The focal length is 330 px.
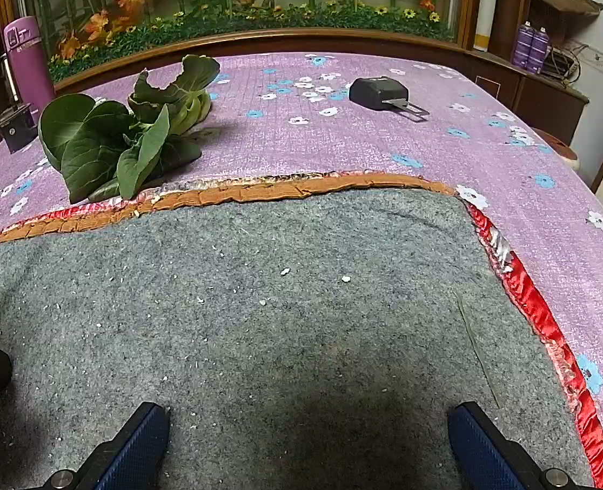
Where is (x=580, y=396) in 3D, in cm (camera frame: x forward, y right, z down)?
(9.4, 12.2, 5.7)

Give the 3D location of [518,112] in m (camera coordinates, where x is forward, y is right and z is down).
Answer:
(1.069, 0.859, -0.592)

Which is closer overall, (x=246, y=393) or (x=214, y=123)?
(x=246, y=393)

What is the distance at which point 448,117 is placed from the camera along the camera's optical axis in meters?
0.319

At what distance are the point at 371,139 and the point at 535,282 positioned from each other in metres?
0.168

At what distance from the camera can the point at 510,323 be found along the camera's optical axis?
12.4 cm

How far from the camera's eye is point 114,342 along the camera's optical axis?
12.3 centimetres

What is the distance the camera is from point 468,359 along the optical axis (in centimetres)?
11.3

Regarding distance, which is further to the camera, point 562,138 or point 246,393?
point 562,138

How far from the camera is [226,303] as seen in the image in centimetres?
13.8

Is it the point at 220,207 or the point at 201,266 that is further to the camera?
the point at 220,207

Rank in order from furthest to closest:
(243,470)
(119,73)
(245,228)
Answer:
(119,73) > (245,228) > (243,470)

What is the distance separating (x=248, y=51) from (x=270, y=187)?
3.709 feet

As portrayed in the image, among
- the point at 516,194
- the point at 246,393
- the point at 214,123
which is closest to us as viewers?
the point at 246,393

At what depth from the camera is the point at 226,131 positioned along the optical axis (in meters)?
0.280

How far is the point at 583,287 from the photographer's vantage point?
0.477 ft

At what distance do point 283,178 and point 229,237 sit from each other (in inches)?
1.98

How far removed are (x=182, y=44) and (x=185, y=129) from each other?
1.030m

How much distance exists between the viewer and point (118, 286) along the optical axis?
0.476ft

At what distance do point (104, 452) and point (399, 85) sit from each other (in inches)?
14.76

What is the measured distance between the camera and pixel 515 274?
142 millimetres

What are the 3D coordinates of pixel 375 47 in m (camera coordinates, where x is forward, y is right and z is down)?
(1.077, 0.266, -0.762)

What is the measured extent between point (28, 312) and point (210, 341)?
11.2 cm
